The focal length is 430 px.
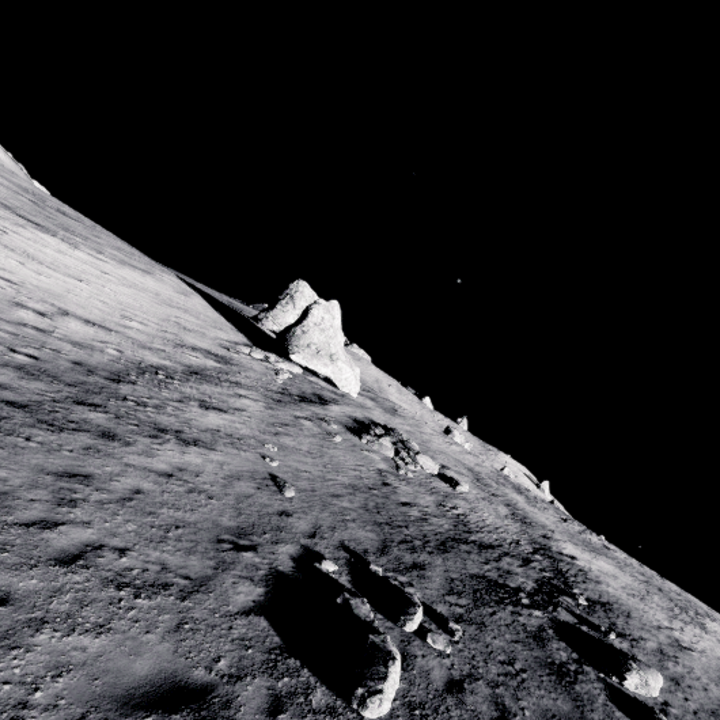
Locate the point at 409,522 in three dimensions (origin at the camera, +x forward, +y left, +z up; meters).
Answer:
(15.75, -1.76, -5.78)

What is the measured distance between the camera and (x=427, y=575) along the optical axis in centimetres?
1270

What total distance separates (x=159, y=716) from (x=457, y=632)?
6.93 meters

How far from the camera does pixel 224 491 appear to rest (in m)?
12.3

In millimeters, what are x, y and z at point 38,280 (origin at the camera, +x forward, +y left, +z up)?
(20299, 15188, 3756)

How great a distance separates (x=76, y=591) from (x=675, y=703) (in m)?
14.8

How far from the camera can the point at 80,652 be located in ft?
19.8

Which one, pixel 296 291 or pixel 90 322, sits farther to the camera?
pixel 296 291

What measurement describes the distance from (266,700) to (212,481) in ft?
21.8

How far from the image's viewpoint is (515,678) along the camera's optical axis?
9.87 metres

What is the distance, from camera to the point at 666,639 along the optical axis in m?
16.2

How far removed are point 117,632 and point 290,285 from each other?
39586 mm

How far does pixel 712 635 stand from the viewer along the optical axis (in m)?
21.2

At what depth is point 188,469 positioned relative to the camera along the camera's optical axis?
12428 mm

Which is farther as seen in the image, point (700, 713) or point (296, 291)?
point (296, 291)

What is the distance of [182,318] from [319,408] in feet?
36.0

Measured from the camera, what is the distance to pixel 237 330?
3281cm

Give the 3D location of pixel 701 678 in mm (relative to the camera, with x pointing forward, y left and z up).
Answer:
(14143, -10740, -10011)

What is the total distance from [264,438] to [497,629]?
1011cm

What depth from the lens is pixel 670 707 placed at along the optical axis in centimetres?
1157

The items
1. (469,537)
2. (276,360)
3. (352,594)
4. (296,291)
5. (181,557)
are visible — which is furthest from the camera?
(296,291)

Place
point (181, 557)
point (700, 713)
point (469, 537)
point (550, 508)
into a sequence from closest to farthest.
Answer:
point (181, 557) < point (700, 713) < point (469, 537) < point (550, 508)

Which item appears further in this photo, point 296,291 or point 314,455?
point 296,291
